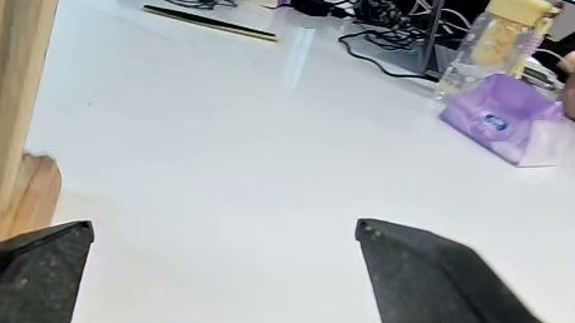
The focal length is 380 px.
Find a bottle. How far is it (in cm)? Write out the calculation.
Location: (495, 25)
Opposite edges: (475, 20), (530, 54)
Size in pixels = sqrt((530 - 475)^2 + (54 - 20)^2) = 65 px
True size ≈ 8.3 cm
Distance = focal length * true size / size in pixels = 380 * 8.3 / 65 = 48.5 cm
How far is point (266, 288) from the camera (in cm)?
18.7
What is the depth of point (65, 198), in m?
0.199
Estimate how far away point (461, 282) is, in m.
0.063
